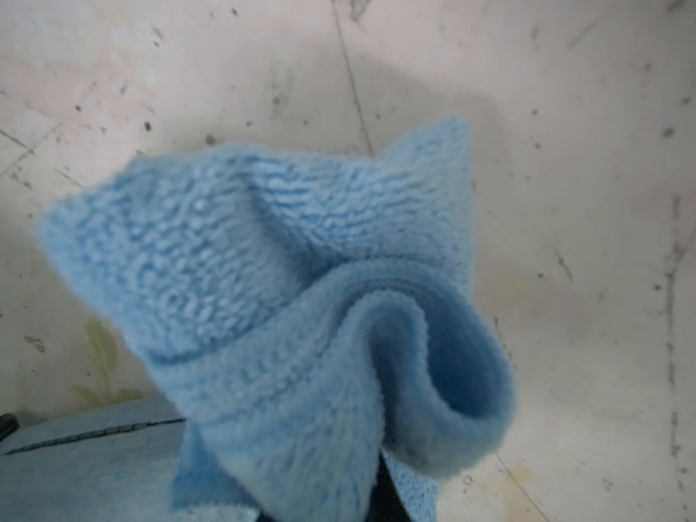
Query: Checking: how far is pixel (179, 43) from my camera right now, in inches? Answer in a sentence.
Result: The camera sees pixel (179, 43) at a depth of 3.1 inches.
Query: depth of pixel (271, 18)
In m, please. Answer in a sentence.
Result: The range from the camera to pixel (271, 18) is 0.076 metres.
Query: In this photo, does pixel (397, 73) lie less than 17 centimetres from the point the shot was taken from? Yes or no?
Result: Yes
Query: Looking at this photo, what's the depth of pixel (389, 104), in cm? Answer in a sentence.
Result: The depth of pixel (389, 104) is 8.2 centimetres.
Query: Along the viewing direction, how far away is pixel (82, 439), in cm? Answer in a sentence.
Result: The z-distance from the camera to pixel (82, 439) is 11.7 centimetres.
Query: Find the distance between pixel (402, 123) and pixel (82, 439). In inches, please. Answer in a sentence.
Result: The 3D distance between pixel (402, 123) and pixel (82, 439) comes to 6.7 inches.
